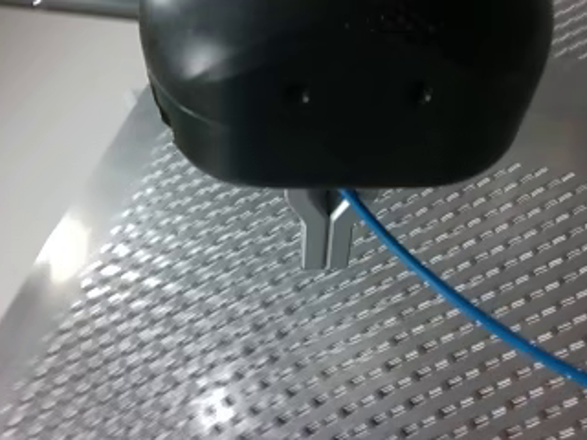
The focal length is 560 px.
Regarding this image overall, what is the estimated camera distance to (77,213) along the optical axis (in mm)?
503

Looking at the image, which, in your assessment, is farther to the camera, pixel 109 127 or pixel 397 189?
pixel 109 127

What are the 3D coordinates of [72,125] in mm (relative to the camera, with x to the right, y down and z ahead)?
(-226, -97, 571)

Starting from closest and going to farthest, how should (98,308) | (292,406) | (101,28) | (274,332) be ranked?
(292,406) → (274,332) → (98,308) → (101,28)

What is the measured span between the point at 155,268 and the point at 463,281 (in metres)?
0.243

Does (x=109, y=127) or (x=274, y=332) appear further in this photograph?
(x=109, y=127)

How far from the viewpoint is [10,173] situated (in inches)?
21.47

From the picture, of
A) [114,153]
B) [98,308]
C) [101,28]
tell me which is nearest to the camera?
[98,308]

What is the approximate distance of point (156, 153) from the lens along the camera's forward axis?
0.529m

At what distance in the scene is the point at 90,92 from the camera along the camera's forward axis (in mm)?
595

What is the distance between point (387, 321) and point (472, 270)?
74mm

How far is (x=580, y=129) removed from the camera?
0.465 m

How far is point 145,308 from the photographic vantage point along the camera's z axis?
1.443 feet

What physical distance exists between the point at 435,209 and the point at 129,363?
266 millimetres

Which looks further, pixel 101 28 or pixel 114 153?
pixel 101 28

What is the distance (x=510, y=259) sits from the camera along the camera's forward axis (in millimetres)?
413

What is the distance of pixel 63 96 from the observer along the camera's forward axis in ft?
1.962

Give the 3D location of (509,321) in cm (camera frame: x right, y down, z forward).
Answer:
(14.9, 7.0, 38.7)

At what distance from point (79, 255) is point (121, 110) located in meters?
0.177

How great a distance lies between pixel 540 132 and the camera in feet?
1.542

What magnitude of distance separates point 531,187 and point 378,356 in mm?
183

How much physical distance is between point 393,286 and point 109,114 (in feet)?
1.139

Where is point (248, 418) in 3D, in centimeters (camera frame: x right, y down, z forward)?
(-3.1, 13.7, 38.0)
